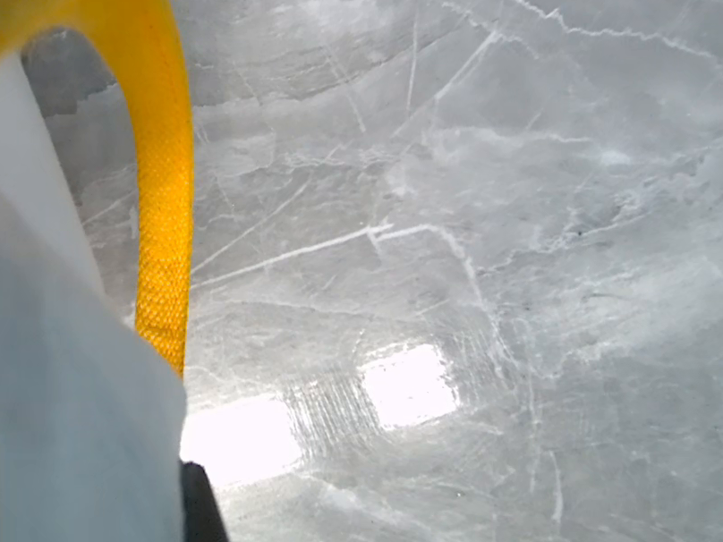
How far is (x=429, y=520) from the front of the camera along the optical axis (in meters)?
0.272

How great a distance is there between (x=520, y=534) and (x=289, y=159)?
0.538 ft

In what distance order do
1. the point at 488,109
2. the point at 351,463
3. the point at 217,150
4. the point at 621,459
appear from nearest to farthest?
the point at 217,150, the point at 488,109, the point at 351,463, the point at 621,459

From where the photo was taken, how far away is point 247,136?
0.698 ft

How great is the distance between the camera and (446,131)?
0.230 m

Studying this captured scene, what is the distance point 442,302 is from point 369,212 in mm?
42

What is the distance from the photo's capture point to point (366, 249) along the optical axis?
9.27 inches

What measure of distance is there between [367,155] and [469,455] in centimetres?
11.6

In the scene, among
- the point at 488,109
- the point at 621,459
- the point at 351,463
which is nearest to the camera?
the point at 488,109

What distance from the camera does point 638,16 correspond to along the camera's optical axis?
236mm

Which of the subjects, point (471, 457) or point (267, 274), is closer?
point (267, 274)

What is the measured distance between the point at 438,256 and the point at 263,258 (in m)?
0.064

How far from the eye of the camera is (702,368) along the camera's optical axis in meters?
0.279

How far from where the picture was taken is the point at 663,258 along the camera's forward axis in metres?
0.263

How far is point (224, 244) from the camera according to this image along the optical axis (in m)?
0.222

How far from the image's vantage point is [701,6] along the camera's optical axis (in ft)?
0.789

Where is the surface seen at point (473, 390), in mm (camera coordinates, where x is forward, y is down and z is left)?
(261, 39, -37)

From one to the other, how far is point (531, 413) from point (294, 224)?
11.2 centimetres

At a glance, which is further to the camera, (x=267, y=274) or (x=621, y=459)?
(x=621, y=459)

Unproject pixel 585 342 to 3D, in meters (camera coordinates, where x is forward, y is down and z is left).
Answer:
(0.266, 0.021, -0.076)

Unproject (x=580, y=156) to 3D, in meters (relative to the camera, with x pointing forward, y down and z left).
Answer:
(0.245, -0.040, -0.073)

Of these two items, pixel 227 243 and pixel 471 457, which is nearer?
pixel 227 243

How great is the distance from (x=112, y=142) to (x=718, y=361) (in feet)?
0.771
